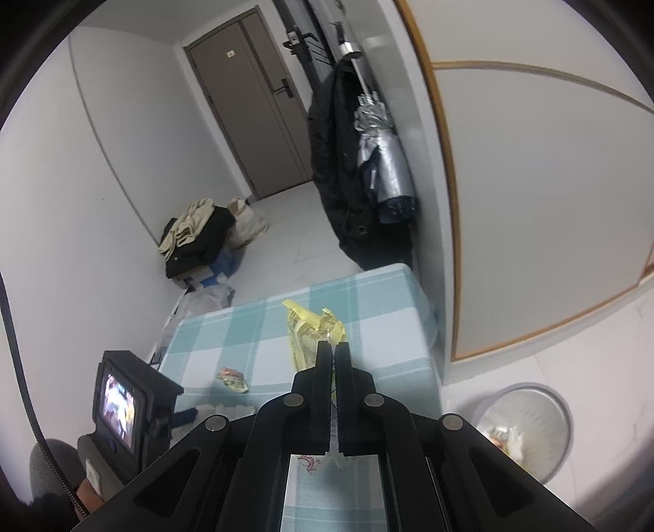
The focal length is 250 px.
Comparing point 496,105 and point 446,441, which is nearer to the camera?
point 446,441

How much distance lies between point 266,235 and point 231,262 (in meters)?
0.315

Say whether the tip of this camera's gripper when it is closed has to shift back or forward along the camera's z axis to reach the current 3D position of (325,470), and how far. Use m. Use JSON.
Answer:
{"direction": "forward", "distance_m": 0.049}

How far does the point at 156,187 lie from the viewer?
121.8 cm

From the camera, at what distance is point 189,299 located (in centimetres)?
112.6

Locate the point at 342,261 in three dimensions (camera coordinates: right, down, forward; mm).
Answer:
(51, -95, 1129)

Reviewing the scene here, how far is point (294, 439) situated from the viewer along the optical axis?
0.066 m

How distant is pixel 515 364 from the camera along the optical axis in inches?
19.02

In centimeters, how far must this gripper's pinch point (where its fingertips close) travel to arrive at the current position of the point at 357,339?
15.2

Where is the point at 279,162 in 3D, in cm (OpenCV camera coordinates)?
(-51.3, -118.4, 223.9)

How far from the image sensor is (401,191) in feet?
1.130

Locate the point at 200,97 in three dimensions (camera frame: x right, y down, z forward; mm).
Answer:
(-1257, -1783, 1676)

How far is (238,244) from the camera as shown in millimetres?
1600

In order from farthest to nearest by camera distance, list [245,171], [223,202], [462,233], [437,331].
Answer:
[245,171] > [223,202] > [437,331] > [462,233]

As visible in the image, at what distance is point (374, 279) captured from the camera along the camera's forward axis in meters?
0.336

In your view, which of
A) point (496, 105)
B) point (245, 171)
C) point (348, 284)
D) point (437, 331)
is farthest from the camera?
point (245, 171)

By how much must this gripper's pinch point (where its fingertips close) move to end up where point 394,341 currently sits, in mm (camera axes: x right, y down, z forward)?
(66, 26, 128)

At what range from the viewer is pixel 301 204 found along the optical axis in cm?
189.7

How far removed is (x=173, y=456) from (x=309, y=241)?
4.467 ft

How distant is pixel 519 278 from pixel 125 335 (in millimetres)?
1388

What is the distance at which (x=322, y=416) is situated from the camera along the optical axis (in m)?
0.075

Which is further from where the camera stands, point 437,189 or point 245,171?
point 245,171

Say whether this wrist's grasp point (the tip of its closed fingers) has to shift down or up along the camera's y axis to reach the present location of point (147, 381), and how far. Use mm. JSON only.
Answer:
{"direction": "down", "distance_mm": 30}

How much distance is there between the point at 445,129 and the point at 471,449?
0.880ft

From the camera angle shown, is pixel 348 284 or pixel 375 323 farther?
pixel 348 284

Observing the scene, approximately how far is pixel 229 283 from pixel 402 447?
1.431 m

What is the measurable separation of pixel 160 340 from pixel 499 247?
125.3 centimetres
